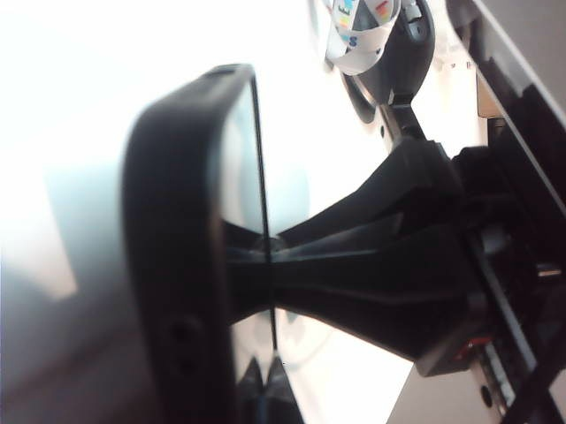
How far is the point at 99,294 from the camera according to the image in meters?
0.11

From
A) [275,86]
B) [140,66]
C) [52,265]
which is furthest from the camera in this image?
[275,86]

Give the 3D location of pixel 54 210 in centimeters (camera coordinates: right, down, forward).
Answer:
(-5.7, -0.1, 9.7)

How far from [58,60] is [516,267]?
0.14 m

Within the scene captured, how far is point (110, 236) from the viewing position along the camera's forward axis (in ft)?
0.36

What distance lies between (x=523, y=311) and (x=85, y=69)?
139 millimetres

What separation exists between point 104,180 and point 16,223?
24mm

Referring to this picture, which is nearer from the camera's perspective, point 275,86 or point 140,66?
point 140,66

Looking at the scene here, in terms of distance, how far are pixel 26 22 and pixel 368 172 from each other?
236 mm

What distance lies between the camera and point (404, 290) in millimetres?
118

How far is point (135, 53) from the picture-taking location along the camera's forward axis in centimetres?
11.7

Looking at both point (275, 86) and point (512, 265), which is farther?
point (275, 86)

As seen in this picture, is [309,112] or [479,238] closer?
[479,238]

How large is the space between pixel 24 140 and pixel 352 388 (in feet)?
0.79

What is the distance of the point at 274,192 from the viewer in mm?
183

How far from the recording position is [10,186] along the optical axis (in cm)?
8.8

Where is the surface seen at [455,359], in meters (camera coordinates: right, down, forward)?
(0.054, 0.048, 0.132)

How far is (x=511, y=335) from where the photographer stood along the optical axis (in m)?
0.11

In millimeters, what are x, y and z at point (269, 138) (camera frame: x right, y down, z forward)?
(-10, -34, 179)

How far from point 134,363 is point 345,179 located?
0.573 feet

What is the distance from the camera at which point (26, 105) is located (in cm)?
9.1

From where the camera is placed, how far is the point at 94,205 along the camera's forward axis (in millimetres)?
106

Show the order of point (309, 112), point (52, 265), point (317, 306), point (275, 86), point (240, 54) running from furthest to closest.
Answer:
1. point (309, 112)
2. point (275, 86)
3. point (240, 54)
4. point (317, 306)
5. point (52, 265)
